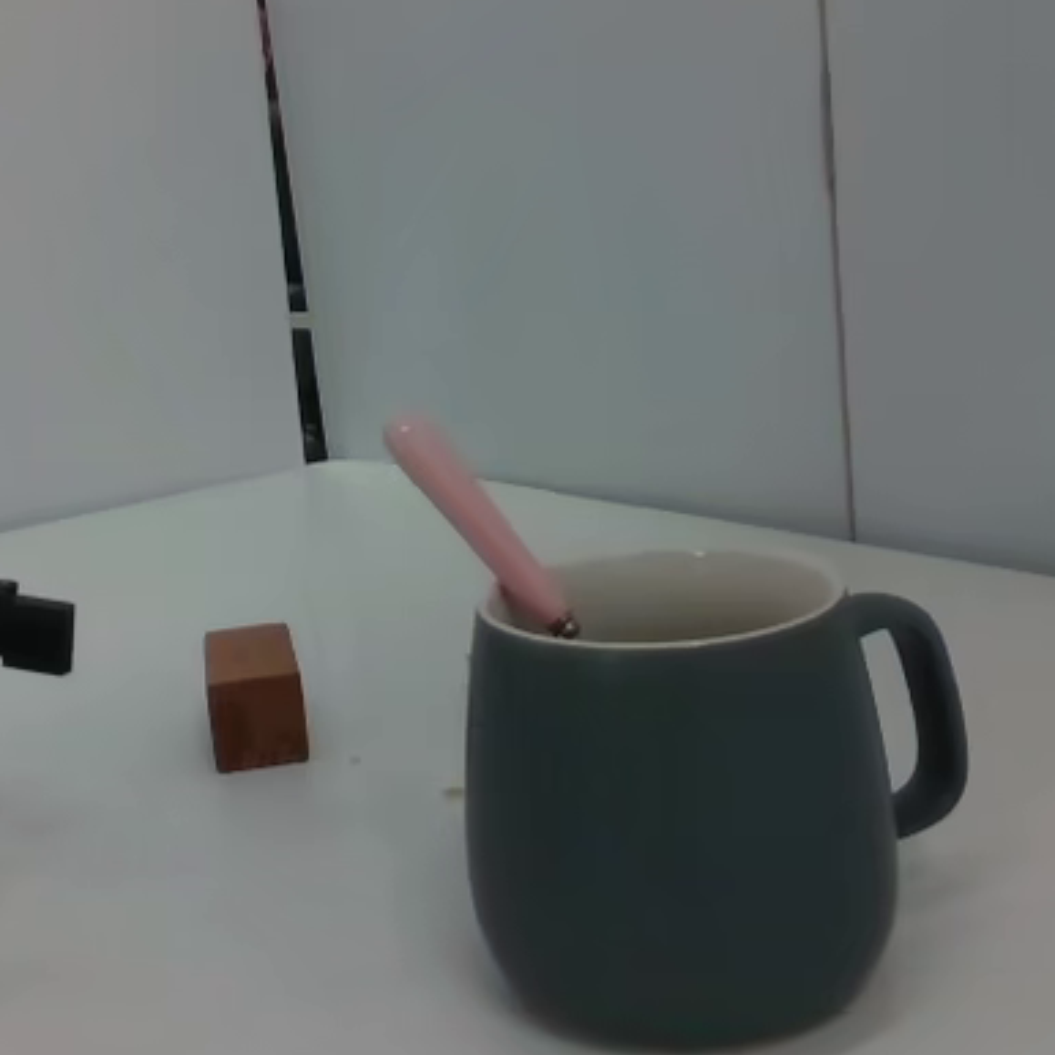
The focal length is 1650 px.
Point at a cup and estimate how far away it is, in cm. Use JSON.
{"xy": [681, 799], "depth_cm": 34.3}
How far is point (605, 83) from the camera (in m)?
0.793
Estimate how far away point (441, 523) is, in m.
0.840
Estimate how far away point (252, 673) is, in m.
0.523
